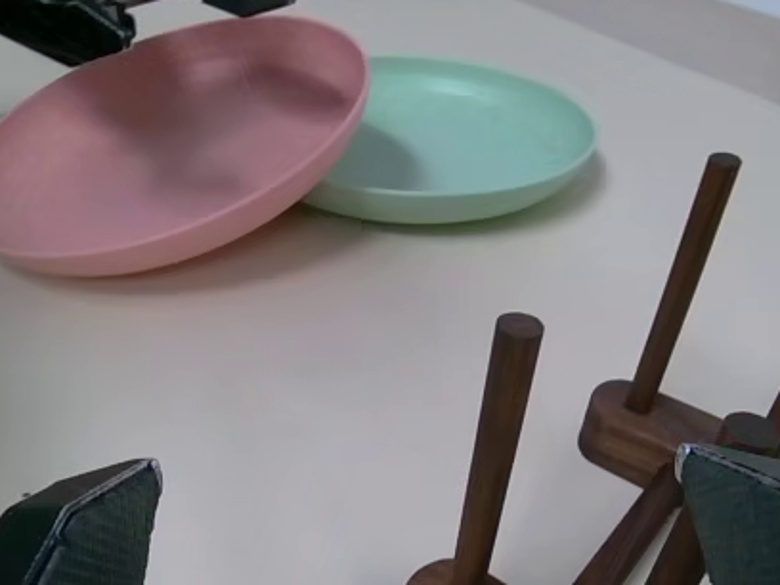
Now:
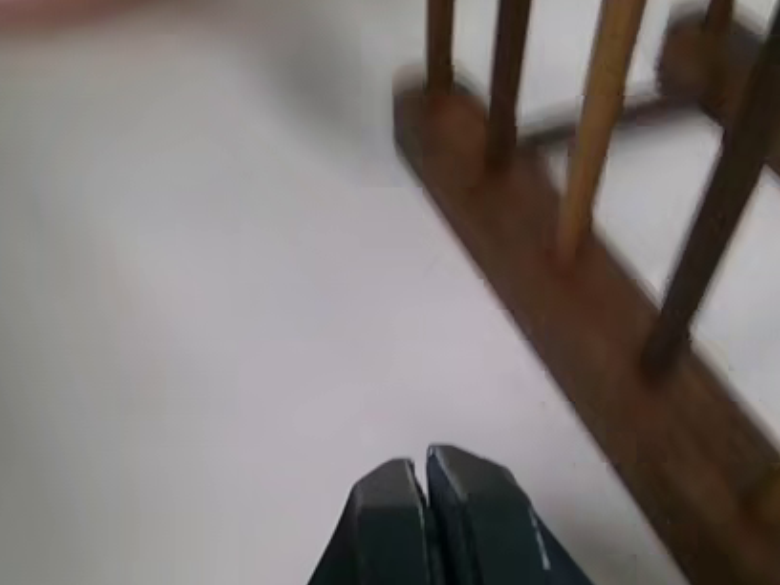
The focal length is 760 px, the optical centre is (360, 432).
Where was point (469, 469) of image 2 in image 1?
on the gripper
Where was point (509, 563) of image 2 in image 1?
on the gripper
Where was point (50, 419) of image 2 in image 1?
out of view
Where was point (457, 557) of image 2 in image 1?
on the gripper
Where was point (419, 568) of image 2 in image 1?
on the gripper
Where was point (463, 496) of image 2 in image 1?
on the gripper
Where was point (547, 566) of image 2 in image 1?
on the gripper
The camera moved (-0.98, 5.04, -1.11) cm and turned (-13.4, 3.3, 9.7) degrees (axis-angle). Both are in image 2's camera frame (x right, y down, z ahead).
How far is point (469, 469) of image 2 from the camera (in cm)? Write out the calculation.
Match in image 1: it moves with the camera, so can't triangulate
Depth by eye: about 8.3 cm
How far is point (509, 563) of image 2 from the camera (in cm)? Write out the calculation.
Match in image 1: it moves with the camera, so can't triangulate
Depth by eye: about 6.9 cm
